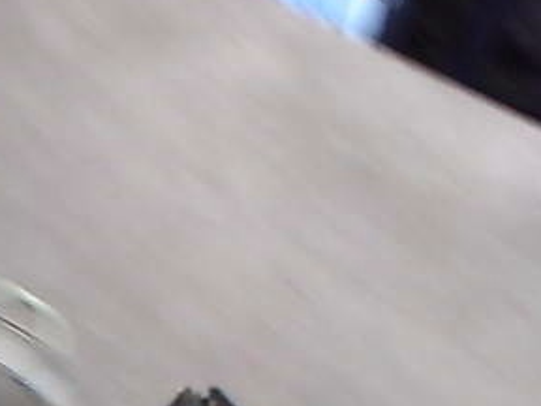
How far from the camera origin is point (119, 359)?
64.6 centimetres

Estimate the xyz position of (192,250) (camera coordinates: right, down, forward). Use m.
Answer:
(-0.068, 0.042, 0.739)

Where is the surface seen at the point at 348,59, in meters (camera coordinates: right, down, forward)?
(0.087, -0.162, 0.987)

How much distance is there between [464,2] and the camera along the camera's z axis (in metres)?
1.61

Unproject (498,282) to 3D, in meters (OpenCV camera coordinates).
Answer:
(0.203, 0.072, 0.781)

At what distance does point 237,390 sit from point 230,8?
52.3cm

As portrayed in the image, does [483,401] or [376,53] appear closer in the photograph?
[483,401]

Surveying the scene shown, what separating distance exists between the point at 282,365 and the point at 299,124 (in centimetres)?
30.1

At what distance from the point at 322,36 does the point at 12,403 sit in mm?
636

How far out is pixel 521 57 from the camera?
1.68 metres

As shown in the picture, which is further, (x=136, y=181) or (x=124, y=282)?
(x=136, y=181)

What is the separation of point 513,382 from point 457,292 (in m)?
0.10

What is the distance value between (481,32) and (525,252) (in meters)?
0.90

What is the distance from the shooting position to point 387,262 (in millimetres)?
775

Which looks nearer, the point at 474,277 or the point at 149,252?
the point at 149,252

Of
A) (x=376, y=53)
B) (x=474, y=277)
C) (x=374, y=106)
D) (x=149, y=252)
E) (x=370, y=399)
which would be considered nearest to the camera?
(x=370, y=399)

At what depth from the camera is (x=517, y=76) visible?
171.6cm

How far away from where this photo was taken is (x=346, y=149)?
34.39 inches

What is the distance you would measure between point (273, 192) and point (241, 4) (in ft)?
1.03

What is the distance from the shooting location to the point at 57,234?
0.72m

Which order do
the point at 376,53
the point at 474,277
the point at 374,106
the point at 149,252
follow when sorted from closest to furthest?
1. the point at 149,252
2. the point at 474,277
3. the point at 374,106
4. the point at 376,53

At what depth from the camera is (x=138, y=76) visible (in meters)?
0.89

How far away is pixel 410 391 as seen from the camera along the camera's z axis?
680 millimetres
